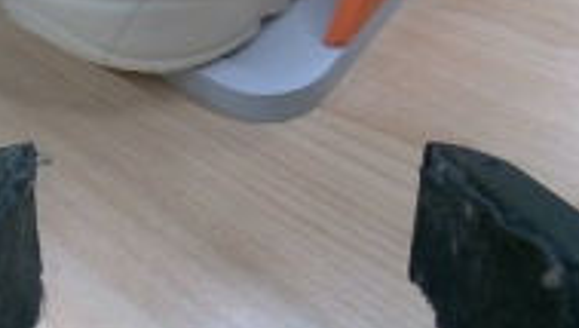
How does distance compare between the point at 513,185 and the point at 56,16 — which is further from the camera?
the point at 56,16

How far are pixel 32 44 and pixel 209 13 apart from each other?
0.257 ft

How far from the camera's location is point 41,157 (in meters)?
0.19

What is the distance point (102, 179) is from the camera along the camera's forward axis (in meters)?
0.19

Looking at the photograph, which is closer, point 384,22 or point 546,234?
point 546,234

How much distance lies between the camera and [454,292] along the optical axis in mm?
99

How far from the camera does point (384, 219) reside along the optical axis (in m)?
0.18

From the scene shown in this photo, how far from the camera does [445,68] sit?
0.22m

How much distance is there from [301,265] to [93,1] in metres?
0.09

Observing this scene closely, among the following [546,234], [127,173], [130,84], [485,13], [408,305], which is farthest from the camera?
[485,13]

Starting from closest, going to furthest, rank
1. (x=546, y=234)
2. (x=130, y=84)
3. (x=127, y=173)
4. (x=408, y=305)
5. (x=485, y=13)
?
(x=546, y=234), (x=408, y=305), (x=127, y=173), (x=130, y=84), (x=485, y=13)

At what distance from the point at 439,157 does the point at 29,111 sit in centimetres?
14.7

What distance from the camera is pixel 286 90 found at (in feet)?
0.64

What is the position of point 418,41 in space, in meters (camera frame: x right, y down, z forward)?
(0.040, -0.040, 0.225)

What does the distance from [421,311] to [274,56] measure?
0.274 ft

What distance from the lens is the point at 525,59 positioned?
0.22 m

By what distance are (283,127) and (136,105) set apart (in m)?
0.05

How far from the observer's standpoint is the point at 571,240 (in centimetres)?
7.9

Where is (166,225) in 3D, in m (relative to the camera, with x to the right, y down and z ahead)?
(-0.034, 0.017, 0.181)

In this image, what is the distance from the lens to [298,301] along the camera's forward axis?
0.558 feet

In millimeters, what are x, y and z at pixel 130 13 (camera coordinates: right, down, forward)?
(-42, -40, 171)

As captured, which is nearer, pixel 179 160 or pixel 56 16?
pixel 56 16
